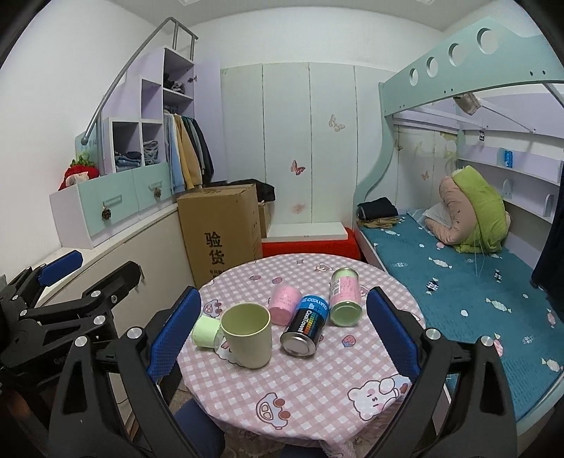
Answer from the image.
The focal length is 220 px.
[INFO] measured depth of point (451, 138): 1525 mm
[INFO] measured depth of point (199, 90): 1515 mm
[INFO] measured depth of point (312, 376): 304 mm
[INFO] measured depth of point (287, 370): 321 mm
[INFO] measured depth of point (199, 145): 1538 mm
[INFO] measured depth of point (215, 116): 1611 mm
